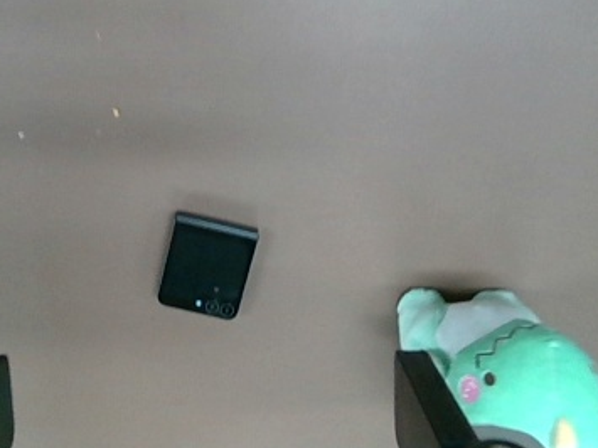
Q1. What's the minimum gripper opening that fits around the phone, in meters? Digits only.
A1. 0.068

Q2. The phone vs the green plush toy, which is nearer the lens?
A2. green plush toy

Q3. I want to know how far the green plush toy located at <517, 376> is from the phone located at <211, 251>. Use meters. Digits only.
A3. 0.249

